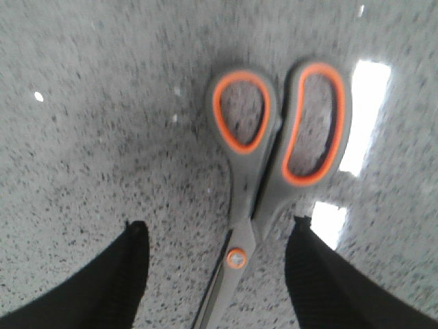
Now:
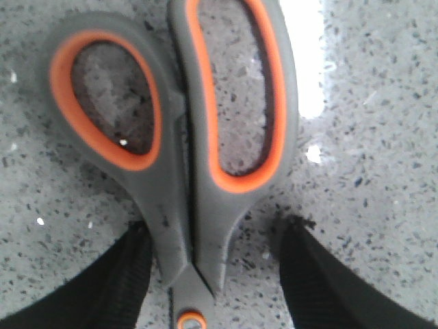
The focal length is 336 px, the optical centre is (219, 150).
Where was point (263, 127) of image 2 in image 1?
[321, 153]
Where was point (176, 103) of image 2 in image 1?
[276, 123]
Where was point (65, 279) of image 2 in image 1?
[167, 204]
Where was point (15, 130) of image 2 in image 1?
[180, 109]
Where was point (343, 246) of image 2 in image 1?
[349, 246]
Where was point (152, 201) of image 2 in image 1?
[242, 173]
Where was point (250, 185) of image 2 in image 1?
[303, 183]
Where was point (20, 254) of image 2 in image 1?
[148, 179]
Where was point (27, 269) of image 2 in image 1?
[148, 189]
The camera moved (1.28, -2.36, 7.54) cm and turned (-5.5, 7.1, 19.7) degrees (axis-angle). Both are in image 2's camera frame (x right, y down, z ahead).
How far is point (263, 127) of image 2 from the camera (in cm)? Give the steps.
Match in image 1: (321, 153)
Lens distortion: small
Without the rotation = (321, 153) rotated by (5.5, -7.1, -19.7) degrees = (268, 95)
Disparity in y = 95 - 127 = -32 px
Pixels from centre = 95 - 150 = -55 px
Depth = (focal length * move down - pixels from centre * move ahead) / disparity = (336 * (-2.36) - (-55) * 7.54) / (-32) = (-792.96 - (-414.7)) / (-32) = -378.26 / (-32) = 11.8 cm
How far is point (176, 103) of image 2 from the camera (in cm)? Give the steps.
Match in image 1: (276, 123)
Lens distortion: small
Without the rotation = (276, 123) rotated by (5.5, -7.1, -19.7) degrees = (217, 81)
Disparity in x = 217 - 176 = 41 px
Pixels from centre = 217 - 219 = -2 px
Depth = (focal length * move right - pixels from centre * move ahead) / disparity = (336 * 1.28 - (-2) * 7.54) / 41 = (430.08 - (-15.08)) / 41 = 445.16 / 41 = 10.9 cm
